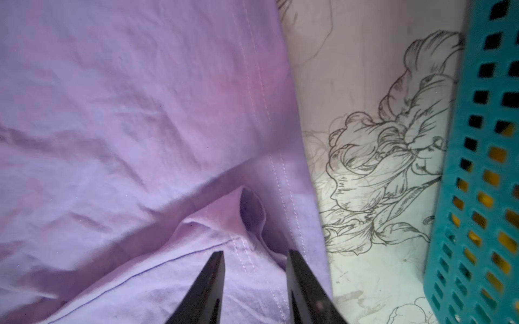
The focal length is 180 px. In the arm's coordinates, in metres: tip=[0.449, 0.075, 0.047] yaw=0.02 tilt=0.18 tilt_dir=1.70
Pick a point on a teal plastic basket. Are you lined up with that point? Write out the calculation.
Teal plastic basket: pixel (471, 282)
Spot straight below the gripper: (257, 221)
Error right in the picture: about 0.113 m
Error up in the picture: about -0.009 m
Picture right, in the arm's axes = (cos(yaw), sin(yaw)) = (cos(0.02), sin(0.02)) = (1.000, 0.020)
Picture up, in the arm's axes = (-sin(yaw), cos(yaw)) = (-0.020, 1.000)
Move = error right * picture right + error up * picture up = 0.113 * (1.000, 0.020) + (-0.009) * (-0.020, 1.000) = (0.113, -0.007) m
New position = tip + move = (0.449, 0.075) + (0.113, -0.007) = (0.562, 0.068) m
Length of the move = sqrt(0.113^2 + (-0.007)^2) = 0.113 m
Lined up (within 0.02 m)? 0.113 >= 0.02, so no
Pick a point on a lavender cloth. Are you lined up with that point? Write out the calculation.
Lavender cloth: pixel (150, 118)
Spot straight below the gripper: (257, 221)
Error right in the picture: about -0.064 m
Error up in the picture: about 0.066 m
Picture right, in the arm's axes = (cos(yaw), sin(yaw)) = (cos(0.02), sin(0.02)) = (1.000, 0.020)
Picture up, in the arm's axes = (-sin(yaw), cos(yaw)) = (-0.020, 1.000)
Move = error right * picture right + error up * picture up = -0.064 * (1.000, 0.020) + 0.066 * (-0.020, 1.000) = (-0.065, 0.065) m
New position = tip + move = (0.449, 0.075) + (-0.065, 0.065) = (0.384, 0.140) m
Length of the move = sqrt((-0.065)^2 + 0.065^2) = 0.092 m
Lined up (within 0.02 m)? 0.092 >= 0.02, so no
